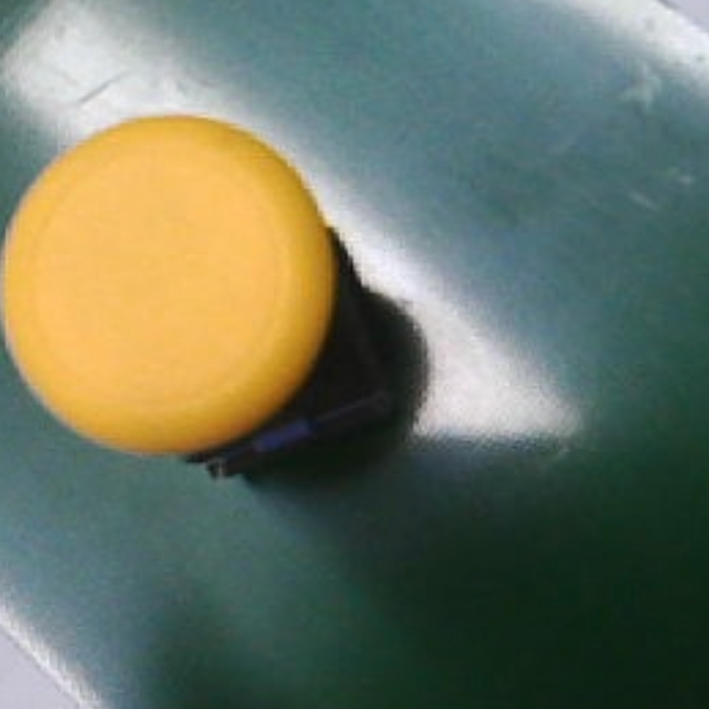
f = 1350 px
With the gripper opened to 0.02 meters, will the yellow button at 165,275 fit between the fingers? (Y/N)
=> N.
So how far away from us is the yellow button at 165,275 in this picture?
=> About 0.143 meters.
